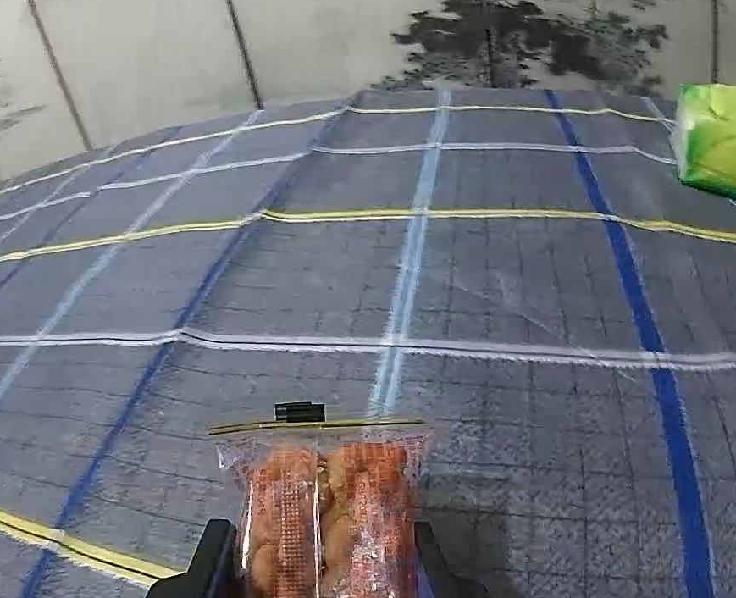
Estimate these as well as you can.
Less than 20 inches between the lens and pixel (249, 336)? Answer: yes
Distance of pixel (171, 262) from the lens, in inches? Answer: 11.8 inches from the camera.
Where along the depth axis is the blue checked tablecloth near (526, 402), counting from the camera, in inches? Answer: 6.8 inches from the camera.
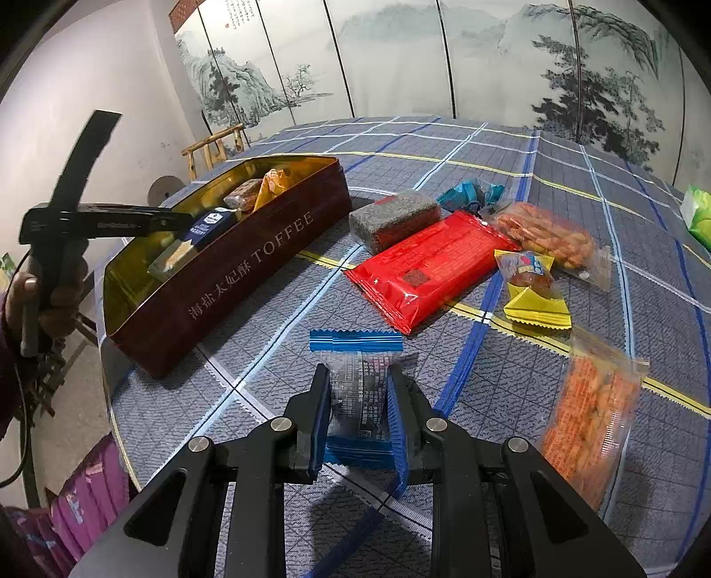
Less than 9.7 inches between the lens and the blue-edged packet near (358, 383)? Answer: yes
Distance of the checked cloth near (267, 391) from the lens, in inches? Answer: 5.5 inches from the camera.
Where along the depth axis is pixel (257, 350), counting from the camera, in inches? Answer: 6.3 inches from the camera.
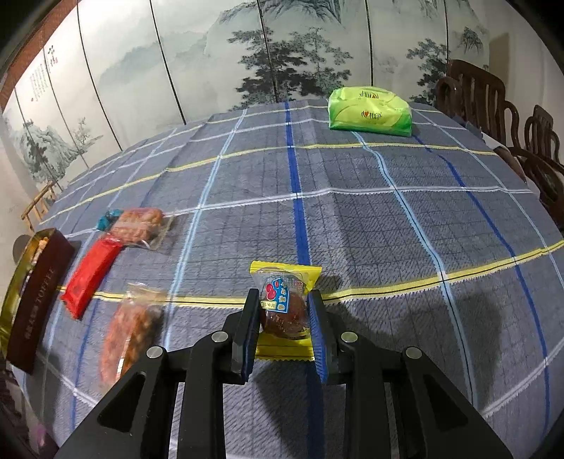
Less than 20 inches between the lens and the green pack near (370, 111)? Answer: yes
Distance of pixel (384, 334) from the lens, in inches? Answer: 4.5 inches from the camera.
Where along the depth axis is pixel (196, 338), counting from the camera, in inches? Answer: 5.2 inches from the camera.
